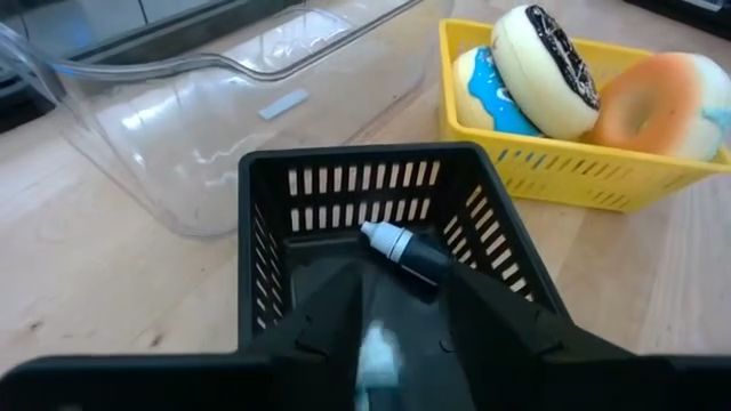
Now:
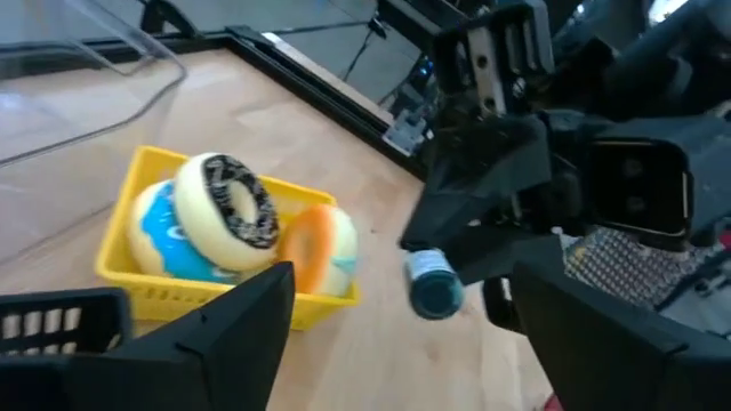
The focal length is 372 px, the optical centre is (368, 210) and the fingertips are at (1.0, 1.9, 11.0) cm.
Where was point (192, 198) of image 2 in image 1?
[525, 49]
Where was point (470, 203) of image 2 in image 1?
out of view
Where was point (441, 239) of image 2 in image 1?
out of view
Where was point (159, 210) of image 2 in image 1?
[484, 72]
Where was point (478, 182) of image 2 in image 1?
out of view
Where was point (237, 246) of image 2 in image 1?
[575, 102]
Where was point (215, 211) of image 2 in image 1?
[552, 61]
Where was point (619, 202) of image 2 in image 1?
out of view
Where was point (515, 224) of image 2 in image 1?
out of view
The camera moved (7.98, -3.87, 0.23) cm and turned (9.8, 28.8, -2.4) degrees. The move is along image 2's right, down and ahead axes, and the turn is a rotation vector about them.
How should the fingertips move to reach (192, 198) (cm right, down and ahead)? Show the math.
Match in image 1: (525, 49)
Lens distortion: small
Corrected for the turn = (525, 49) rotated by (-9.8, -28.8, 2.4) degrees = (331, 132)
Shift in x = 331 - 192 = 139 px
Pixels from centre = 331 - 368 = -37 px
Depth = (focal length × move right - pixels from centre × move ahead) / shift = (372 × 7.98 - (-37) × 0.23) / 139 = (2968.56 - (-8.51)) / 139 = 2977.07 / 139 = 21.4 cm
Right of the camera = (x - centre x) × depth / focal length = (192 - 368) × 21.4 / 372 = -10.1 cm
Down from the camera = (y - centre y) × depth / focal length = (198 - 210) × 21.4 / 372 = -0.7 cm
Offset = (right, down, depth) - fingertips = (-10.1, -0.7, 21.4) - (1.0, 1.9, 11.0) = (-11.1, -2.6, 10.4) cm
Is that point where the fingertips would close? no
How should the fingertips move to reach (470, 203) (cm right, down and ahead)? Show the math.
Match in image 1: out of view, so can't triangulate
Depth ≈ 15.4 cm
Right of the camera = (x - centre x) × depth / focal length = (470 - 368) × 15.4 / 372 = 4.2 cm
Down from the camera = (y - centre y) × depth / focal length = (203 - 210) × 15.4 / 372 = -0.3 cm
Offset = (right, down, depth) - fingertips = (4.2, -0.3, 15.4) - (1.0, 1.9, 11.0) = (3.2, -2.2, 4.4) cm
Is that point where the fingertips would close? no
